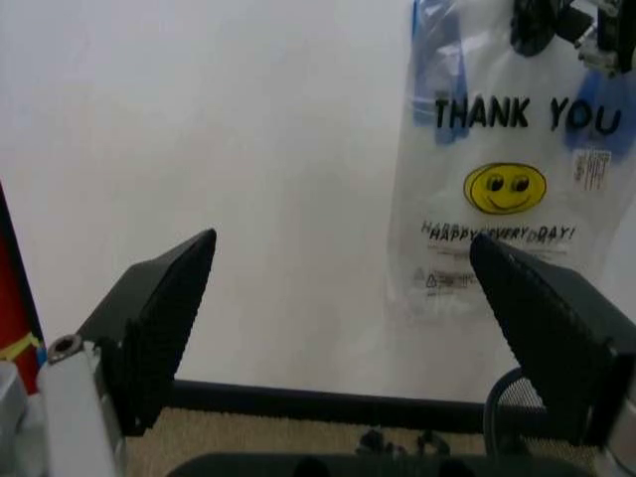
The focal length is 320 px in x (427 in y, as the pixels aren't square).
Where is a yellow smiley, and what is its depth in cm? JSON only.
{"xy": [502, 188], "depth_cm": 47.6}
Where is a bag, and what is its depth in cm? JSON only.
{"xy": [518, 153], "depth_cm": 46.0}
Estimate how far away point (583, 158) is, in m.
0.458
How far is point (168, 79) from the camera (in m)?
0.453
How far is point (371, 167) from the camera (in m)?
0.478
